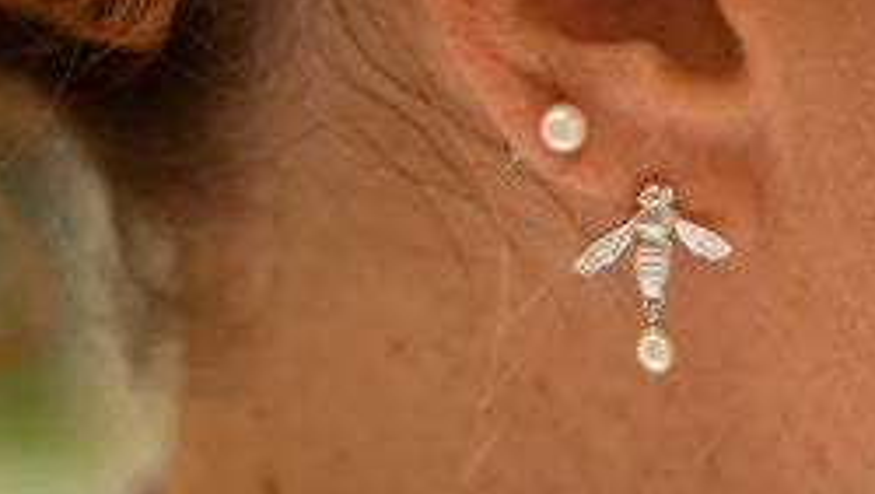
lens-to-bee stud earring located at x=652, y=261 distance	44.1 cm
true width of the bee stud earring located at x=652, y=261	1.6 cm
